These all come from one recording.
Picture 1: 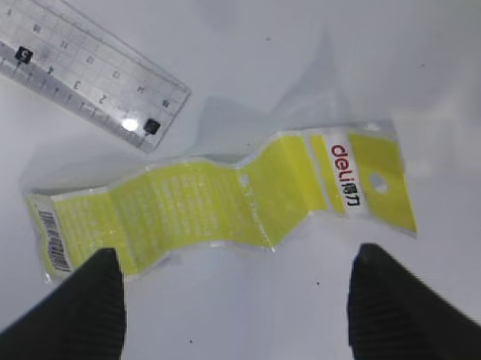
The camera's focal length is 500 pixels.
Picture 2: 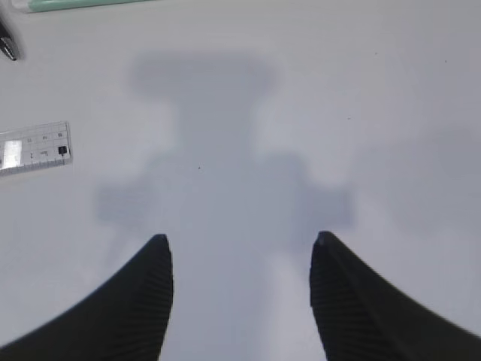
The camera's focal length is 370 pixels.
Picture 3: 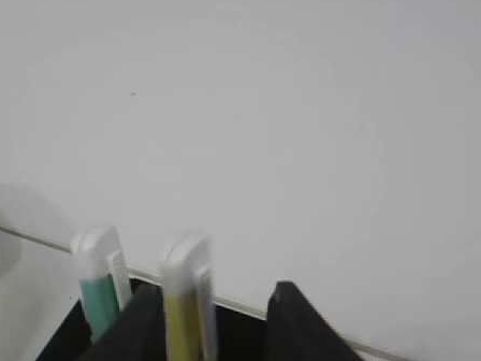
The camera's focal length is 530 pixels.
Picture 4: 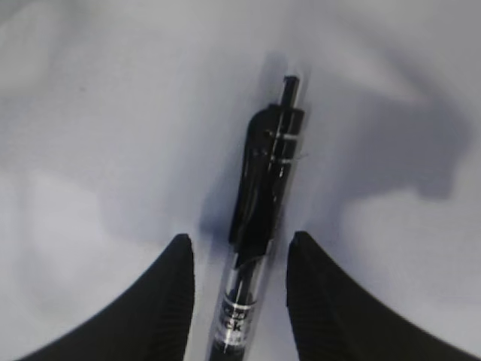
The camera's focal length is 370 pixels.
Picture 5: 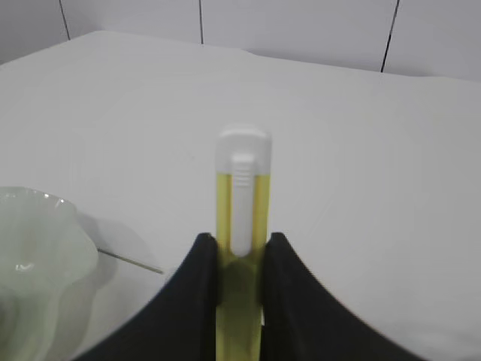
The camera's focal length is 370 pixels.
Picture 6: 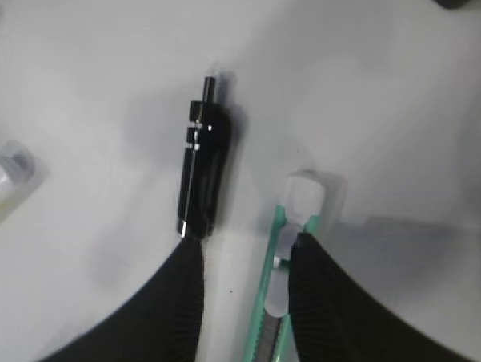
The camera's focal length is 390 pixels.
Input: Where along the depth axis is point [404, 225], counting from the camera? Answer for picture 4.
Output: 4.7 in
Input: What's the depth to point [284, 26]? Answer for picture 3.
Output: 21.5 in
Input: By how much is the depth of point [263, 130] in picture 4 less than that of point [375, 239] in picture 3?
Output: 8.1 in
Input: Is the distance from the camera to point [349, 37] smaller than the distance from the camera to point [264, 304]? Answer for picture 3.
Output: No
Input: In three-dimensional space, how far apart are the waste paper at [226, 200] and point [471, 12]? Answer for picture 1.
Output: 4.2 in
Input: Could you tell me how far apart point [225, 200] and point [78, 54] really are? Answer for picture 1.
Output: 2.9 in
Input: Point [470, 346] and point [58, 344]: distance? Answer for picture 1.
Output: 2.5 in
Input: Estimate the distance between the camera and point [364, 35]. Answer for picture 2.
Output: 9.5 in
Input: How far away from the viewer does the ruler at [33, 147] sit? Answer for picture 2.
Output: 9.8 in
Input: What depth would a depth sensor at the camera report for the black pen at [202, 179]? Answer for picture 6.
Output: 5.5 in
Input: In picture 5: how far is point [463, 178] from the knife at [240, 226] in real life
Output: 16.4 in
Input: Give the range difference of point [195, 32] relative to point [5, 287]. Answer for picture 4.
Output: -1.1 in
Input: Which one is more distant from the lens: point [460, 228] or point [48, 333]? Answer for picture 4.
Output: Point [48, 333]
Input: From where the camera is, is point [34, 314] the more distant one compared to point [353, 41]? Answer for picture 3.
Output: No
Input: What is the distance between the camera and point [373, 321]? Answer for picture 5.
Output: 11.1 in
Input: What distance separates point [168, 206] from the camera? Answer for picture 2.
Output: 9.4 in
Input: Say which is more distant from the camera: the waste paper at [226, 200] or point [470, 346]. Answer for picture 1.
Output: The waste paper at [226, 200]
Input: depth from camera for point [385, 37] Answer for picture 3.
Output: 20.8 in
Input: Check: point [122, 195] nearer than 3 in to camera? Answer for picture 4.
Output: No
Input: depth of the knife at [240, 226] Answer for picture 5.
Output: 4.1 in
